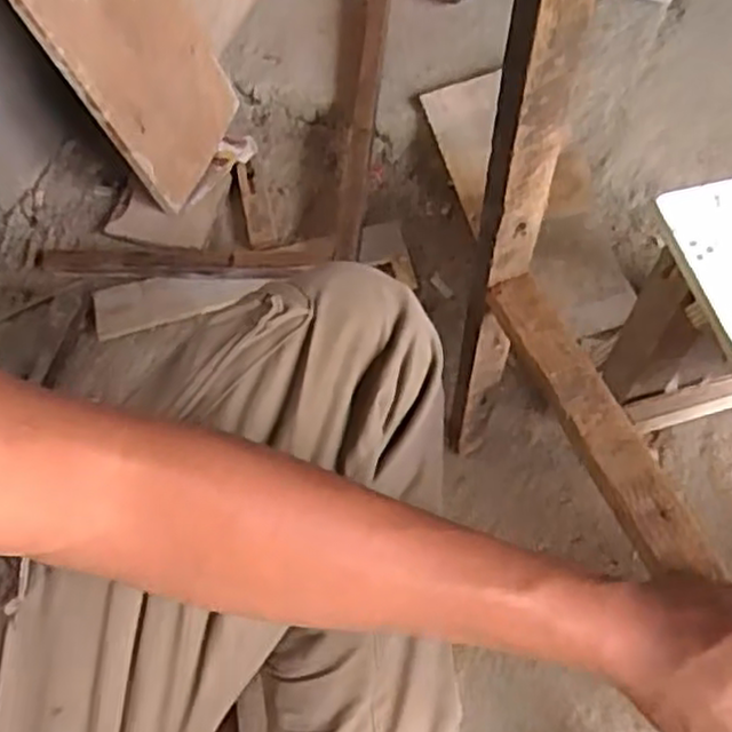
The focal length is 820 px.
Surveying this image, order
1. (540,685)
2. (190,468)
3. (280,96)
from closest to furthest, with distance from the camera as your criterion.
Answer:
(190,468)
(540,685)
(280,96)

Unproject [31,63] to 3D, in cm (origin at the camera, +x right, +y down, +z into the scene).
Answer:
(-36.0, -32.8, 85.9)

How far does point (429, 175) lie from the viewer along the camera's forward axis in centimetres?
96.2

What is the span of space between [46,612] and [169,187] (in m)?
0.585

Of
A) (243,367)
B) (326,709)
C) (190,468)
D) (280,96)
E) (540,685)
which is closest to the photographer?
(190,468)

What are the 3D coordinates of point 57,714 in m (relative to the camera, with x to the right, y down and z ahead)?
(-0.145, 0.162, 0.409)

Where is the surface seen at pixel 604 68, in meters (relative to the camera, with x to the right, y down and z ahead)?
(0.293, -0.367, 0.966)

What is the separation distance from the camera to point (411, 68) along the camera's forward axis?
39.87 inches

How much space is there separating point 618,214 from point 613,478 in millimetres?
513

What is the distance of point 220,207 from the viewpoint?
0.964m

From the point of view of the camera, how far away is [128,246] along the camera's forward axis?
933 mm

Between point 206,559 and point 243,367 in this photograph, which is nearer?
point 206,559

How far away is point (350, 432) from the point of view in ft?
1.559

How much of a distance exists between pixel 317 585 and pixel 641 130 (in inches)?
29.55

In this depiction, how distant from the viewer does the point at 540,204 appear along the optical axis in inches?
18.37

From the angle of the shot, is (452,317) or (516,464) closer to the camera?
(516,464)

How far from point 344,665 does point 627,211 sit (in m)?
0.604

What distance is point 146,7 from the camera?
812 mm

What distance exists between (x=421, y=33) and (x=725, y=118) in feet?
1.325

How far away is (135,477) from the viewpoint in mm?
344

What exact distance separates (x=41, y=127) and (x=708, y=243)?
741 millimetres

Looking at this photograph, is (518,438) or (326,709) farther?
(518,438)

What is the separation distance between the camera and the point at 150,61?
2.735 feet
